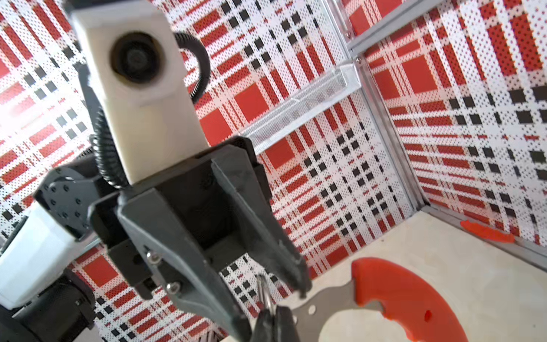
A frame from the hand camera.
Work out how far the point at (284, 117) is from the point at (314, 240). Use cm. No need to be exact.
36 centimetres
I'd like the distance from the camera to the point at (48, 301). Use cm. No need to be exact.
31 centimetres
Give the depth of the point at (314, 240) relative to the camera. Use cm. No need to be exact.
75 centimetres
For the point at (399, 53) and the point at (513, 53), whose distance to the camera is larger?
the point at (399, 53)
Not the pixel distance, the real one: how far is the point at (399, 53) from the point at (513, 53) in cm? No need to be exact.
21 centimetres
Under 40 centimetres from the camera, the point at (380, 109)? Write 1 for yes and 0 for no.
0
